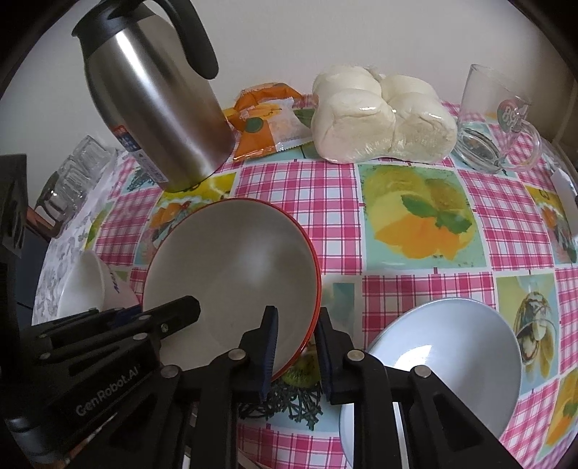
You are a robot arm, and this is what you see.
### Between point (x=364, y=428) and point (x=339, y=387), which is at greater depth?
point (x=339, y=387)

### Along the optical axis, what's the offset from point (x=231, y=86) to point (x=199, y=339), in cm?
-14.3cm

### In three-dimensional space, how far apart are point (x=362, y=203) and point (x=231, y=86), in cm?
31.0cm

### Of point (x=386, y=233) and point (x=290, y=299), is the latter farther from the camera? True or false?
false

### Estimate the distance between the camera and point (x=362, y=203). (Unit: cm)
18.5cm

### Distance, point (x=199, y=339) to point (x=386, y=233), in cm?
16.7cm

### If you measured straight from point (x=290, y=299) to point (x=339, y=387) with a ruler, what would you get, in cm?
8.5cm

